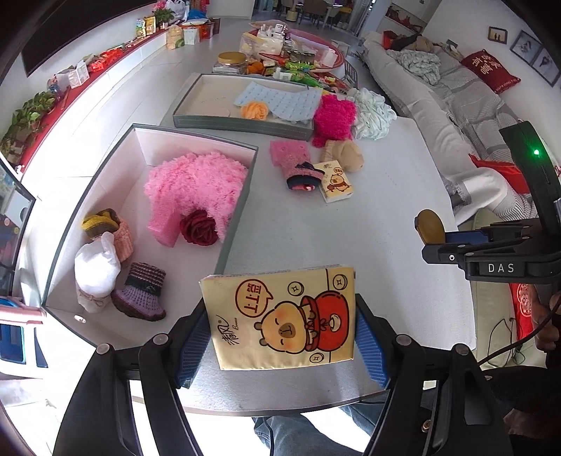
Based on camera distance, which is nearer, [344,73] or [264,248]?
[264,248]

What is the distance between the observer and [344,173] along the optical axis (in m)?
0.388

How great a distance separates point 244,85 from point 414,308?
66.9 cm

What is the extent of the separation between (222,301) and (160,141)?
30.2cm

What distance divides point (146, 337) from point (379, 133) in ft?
2.087

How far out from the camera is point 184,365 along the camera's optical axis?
2.58 inches

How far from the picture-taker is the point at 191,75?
0.454 m

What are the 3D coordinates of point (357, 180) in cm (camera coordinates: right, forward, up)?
(16.0, 42.9, 12.3)

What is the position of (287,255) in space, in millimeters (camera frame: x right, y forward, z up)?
(8, 331, -26)

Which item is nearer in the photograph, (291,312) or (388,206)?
(291,312)

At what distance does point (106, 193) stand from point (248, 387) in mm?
343

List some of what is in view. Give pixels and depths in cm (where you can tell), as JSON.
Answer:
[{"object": "sofa", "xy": [438, 116], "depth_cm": 106.7}, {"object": "purple knitted bootie", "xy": [140, 295], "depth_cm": 21.7}, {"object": "white pouch", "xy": [95, 270]}, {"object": "pink fluffy cloth", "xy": [196, 189], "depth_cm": 27.6}, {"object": "yellow tissue pack", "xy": [281, 316], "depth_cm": 9.6}]

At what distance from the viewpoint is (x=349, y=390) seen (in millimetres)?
267

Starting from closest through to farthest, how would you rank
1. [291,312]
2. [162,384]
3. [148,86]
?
1. [162,384]
2. [291,312]
3. [148,86]

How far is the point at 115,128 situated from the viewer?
1.002m

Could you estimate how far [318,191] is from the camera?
1.286ft

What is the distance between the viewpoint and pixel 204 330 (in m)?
0.091

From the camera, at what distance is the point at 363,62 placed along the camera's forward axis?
216.9 cm
